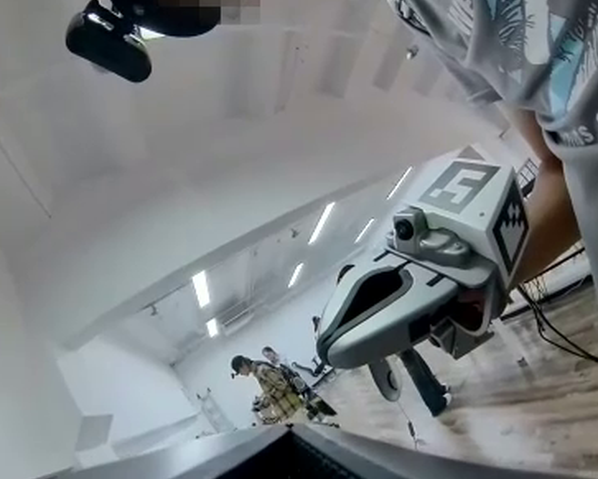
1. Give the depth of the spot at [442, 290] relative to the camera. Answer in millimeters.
161 millimeters.
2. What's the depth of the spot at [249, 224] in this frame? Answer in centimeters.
It's about 202.2 centimeters away.
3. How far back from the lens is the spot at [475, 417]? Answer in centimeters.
About 136.3 centimeters from the camera.
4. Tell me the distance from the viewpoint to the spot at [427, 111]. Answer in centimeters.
Maybe 465.3 centimeters.
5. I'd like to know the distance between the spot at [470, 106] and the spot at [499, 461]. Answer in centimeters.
roughly 681.7 centimeters
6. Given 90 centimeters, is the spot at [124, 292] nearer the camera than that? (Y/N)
N
